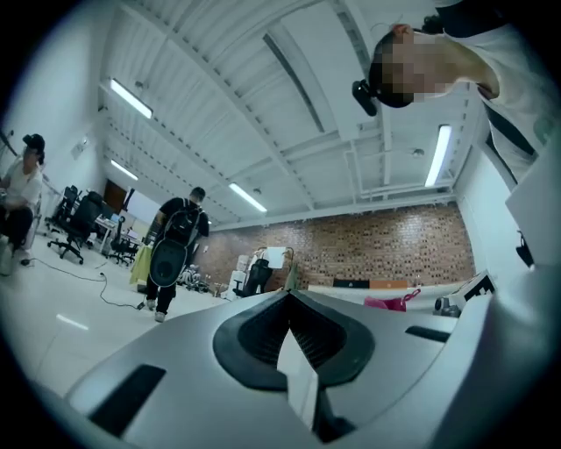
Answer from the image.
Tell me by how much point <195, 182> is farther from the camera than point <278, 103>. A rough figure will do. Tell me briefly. Roughly 7ft farther from the camera.
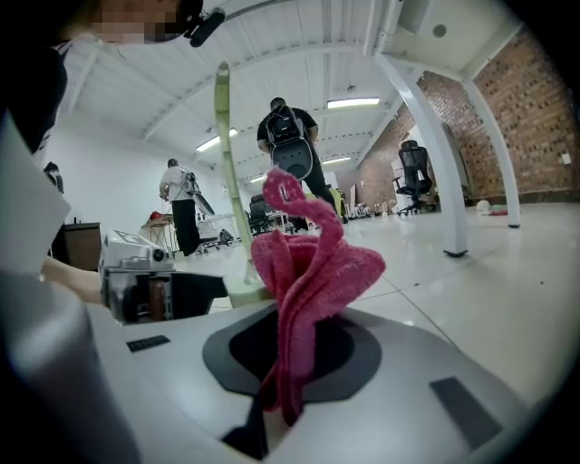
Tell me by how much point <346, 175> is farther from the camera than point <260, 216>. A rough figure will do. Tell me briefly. Roughly 10ft farther from the camera.
